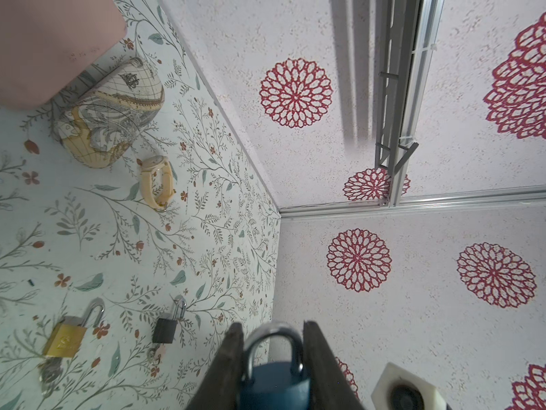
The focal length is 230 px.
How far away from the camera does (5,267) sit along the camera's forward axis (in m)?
0.188

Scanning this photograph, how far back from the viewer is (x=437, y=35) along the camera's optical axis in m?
0.401

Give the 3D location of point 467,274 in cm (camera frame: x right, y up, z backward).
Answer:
(55.8, -18.8, -65.3)

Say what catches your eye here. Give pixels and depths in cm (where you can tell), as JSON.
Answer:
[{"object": "small black padlock", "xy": [163, 330], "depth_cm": 32.1}, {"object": "shackle", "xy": [273, 337]}, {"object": "brass padlock", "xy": [63, 335], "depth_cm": 21.5}, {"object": "pink case", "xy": [31, 46], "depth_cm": 19.0}, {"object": "cream wristwatch", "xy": [157, 183]}, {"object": "map-printed case", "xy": [109, 117], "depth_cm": 24.2}]

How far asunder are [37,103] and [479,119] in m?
0.755

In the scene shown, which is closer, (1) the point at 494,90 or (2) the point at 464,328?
(1) the point at 494,90

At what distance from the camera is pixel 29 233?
8.03 inches

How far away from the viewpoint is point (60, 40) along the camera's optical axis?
20.9cm

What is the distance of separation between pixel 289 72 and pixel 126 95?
1.134 feet

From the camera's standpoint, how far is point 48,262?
21.5 cm

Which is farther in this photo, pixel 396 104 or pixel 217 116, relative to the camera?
pixel 217 116

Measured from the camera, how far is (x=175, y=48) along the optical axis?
40.2 centimetres

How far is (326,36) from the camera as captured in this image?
43.2cm

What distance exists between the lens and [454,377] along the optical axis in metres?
0.566

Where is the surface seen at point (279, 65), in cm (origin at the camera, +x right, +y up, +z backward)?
(1.3, 27.9, -48.7)

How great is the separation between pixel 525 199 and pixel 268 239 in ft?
2.563

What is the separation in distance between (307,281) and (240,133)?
515 millimetres

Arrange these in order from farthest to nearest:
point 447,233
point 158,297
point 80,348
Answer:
point 447,233, point 158,297, point 80,348
